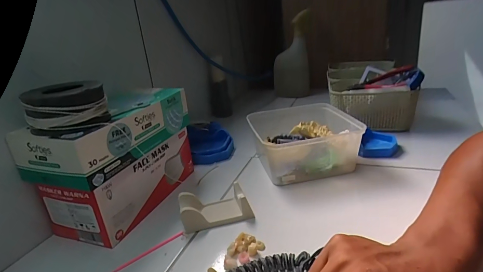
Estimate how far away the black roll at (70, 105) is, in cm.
34.2
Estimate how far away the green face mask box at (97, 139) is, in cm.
41.6
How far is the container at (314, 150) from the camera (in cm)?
52.6
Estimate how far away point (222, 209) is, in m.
0.382
